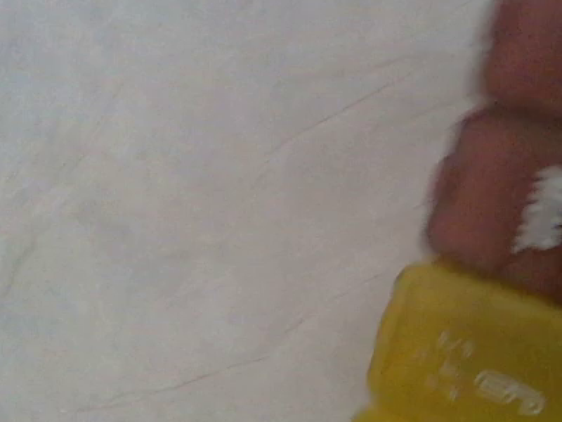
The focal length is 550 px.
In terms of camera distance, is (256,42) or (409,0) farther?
(256,42)

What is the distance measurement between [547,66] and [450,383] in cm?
5.7

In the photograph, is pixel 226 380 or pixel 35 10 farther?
pixel 35 10

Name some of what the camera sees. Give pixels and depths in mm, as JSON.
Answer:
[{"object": "pill organiser", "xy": [520, 315], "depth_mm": 88}, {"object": "pale table", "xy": [142, 189], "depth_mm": 166}]

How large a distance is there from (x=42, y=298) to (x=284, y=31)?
11.7cm

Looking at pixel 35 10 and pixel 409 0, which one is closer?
pixel 409 0

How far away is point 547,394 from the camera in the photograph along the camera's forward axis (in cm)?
8.6

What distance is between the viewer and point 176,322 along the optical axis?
6.22 inches

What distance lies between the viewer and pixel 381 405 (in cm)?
10.4

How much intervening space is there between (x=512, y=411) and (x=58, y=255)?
5.78 inches

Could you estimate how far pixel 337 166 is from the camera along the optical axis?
13.4 centimetres

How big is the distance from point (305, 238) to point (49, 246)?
9.4 cm

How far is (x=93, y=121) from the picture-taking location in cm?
17.6

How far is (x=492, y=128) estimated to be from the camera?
9.4cm

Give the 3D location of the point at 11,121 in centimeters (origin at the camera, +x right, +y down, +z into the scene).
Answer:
(-9.0, -3.0, 19.6)

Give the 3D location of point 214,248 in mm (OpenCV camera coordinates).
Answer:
(-18, 10, 152)

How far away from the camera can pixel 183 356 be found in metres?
0.156

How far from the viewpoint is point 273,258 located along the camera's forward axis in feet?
0.467
